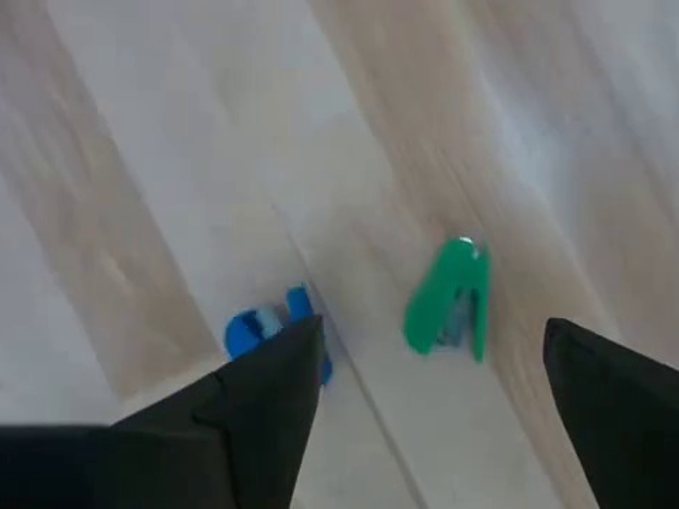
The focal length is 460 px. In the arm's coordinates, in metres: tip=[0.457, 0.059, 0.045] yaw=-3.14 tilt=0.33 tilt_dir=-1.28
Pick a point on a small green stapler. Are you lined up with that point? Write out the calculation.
Small green stapler: pixel (447, 300)
Spot straight below the gripper: (440, 312)
Gap right in the picture ≈ 0.002 m
Gap up in the picture ≈ 0.004 m
Picture right, in the arm's axes = (cos(yaw), sin(yaw)) = (cos(-3.14), sin(-3.14)) = (-1.000, -0.002)
Picture up, in the arm's axes = (-sin(yaw), cos(yaw)) = (0.002, -1.000)
Move = gap right × picture right + gap up × picture up = 0.002 × (-1.000, -0.002) + 0.004 × (0.002, -1.000) = (-0.002, -0.004) m
New position = tip + move = (0.457, 0.059) + (-0.002, -0.004) = (0.455, 0.055) m
Distance to move = √((-0.002)² + (-0.004)²) = 0.004 m
Lined up (within 0.02 m)? 0.004 < 0.02, so yes
